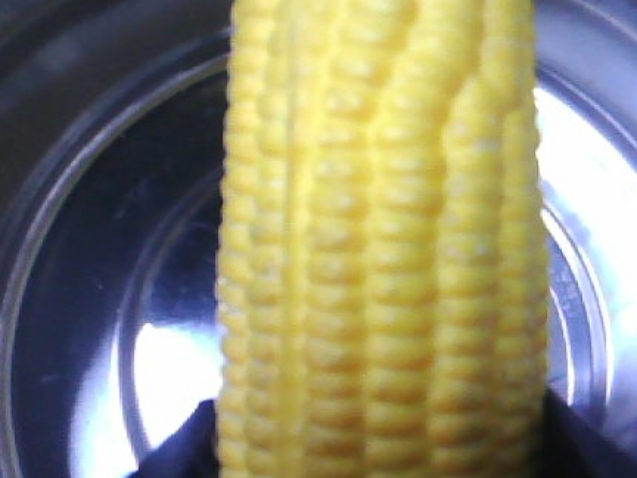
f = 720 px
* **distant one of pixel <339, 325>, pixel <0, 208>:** Pixel <0, 208>
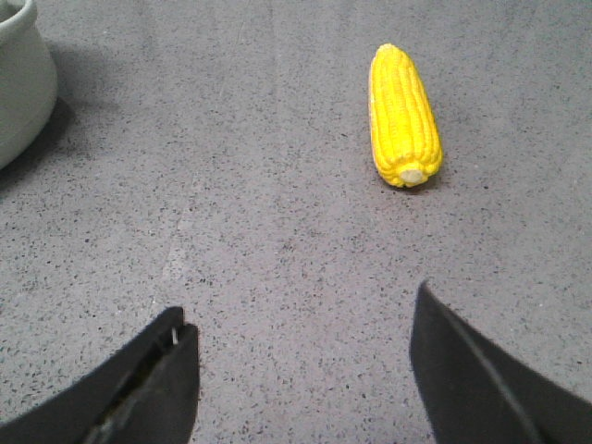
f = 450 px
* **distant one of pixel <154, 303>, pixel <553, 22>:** Pixel <553, 22>
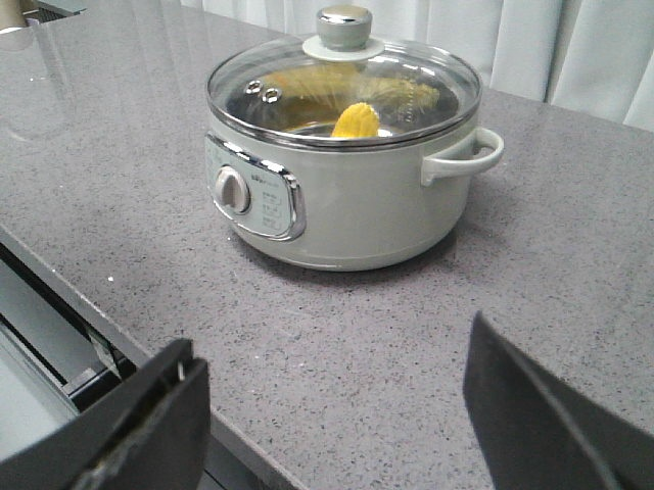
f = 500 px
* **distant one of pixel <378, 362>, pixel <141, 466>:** Pixel <378, 362>
